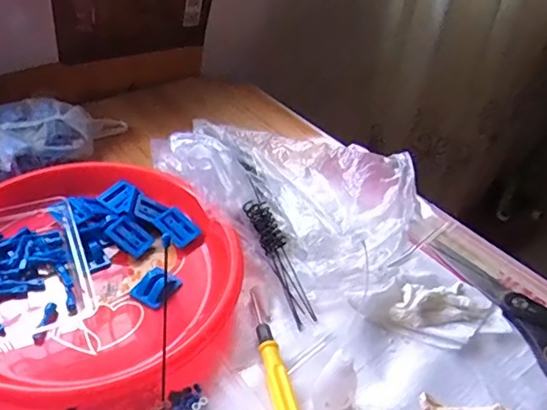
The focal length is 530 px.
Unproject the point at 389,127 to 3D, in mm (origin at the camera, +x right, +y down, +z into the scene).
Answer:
(333, -226, 1587)

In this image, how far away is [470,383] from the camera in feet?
1.567

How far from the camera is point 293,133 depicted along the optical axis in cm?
79.2

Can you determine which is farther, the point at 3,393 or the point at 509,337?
the point at 509,337

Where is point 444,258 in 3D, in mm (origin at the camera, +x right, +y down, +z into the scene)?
(185, 58, 602)

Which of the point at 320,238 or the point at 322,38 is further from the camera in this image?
the point at 322,38

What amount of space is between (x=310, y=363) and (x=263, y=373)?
0.151ft

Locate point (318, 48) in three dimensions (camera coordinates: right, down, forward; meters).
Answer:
(0.108, -0.385, 1.328)

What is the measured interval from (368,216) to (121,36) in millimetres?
491

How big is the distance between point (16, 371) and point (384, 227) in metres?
0.366

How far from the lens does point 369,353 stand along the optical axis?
493 millimetres

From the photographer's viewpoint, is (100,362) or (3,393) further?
(100,362)

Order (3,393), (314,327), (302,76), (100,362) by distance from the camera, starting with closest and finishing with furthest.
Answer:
1. (3,393)
2. (100,362)
3. (314,327)
4. (302,76)

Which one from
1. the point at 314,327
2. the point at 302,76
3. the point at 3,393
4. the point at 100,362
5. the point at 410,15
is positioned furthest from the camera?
the point at 302,76

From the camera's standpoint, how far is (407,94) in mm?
1552

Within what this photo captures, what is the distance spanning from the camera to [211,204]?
1.833 feet

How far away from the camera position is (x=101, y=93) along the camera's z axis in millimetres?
803

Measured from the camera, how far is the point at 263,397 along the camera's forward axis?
0.439 metres

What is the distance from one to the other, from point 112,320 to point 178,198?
0.166 meters

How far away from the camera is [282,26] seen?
1277mm

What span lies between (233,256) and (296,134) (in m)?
0.306

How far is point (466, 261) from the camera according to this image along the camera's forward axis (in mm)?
600

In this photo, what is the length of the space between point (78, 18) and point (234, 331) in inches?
20.27
